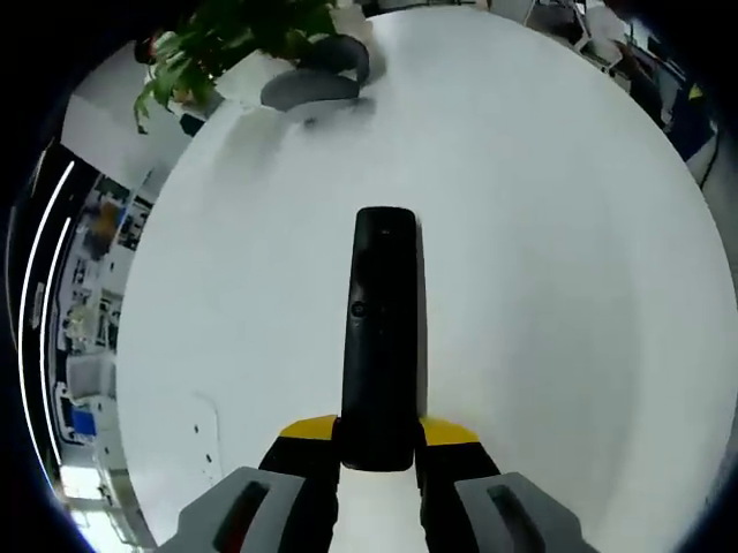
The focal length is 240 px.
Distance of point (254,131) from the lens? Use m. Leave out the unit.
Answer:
0.293
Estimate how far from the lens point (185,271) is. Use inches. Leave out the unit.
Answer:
9.6
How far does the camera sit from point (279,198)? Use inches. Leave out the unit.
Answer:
8.2
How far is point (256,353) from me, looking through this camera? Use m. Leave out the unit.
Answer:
0.168
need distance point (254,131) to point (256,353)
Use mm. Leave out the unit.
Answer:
358
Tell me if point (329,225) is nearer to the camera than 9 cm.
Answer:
no
